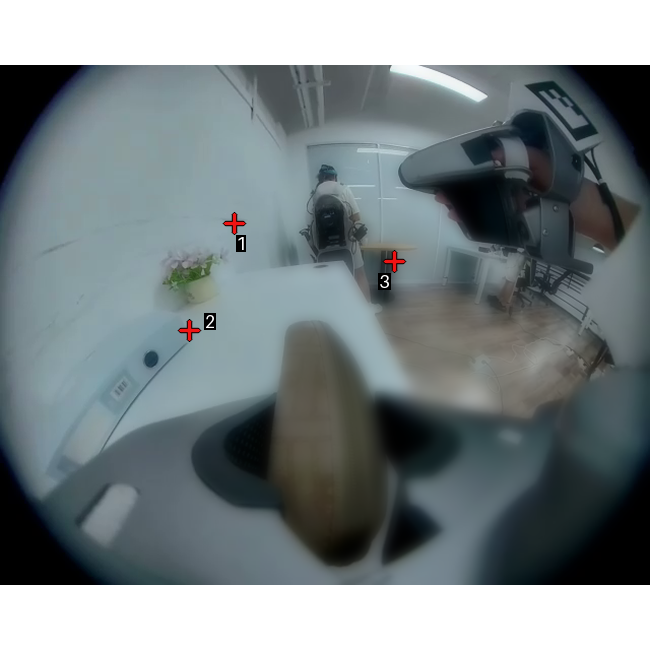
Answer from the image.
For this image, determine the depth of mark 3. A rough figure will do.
around 236 centimetres
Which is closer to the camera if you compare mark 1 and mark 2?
mark 2
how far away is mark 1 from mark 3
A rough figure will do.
around 239 centimetres
